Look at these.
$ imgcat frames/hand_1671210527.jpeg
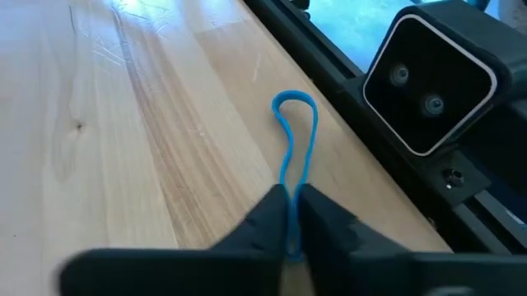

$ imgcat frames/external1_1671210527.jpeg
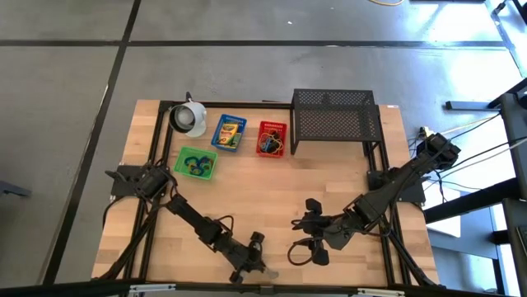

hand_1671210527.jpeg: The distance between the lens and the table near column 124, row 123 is 5.0 inches.
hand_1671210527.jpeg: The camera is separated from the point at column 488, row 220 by 3.9 inches.
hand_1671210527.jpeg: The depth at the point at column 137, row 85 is 5.6 inches.
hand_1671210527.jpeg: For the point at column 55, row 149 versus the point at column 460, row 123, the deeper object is the point at column 55, row 149.
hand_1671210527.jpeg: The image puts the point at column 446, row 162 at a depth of 4.2 inches.
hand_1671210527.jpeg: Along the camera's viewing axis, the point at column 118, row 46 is 6.3 inches out.
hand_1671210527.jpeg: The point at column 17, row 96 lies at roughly 5.4 inches from the camera.
